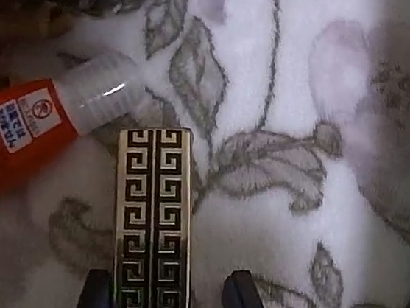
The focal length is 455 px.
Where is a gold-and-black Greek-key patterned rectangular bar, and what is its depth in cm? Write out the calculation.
Location: (154, 272)
Opposite edges: (113, 277), (189, 278)
Size in the image = sqrt((189 - 113)^2 + (278 - 277)^2) = 76 px
Real size: about 1.9 cm
Distance = focal length * real size / size in the image = 455 * 1.9 / 76 = 11.4 cm
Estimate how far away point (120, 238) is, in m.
0.115
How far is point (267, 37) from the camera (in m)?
0.144
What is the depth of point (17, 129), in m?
0.119
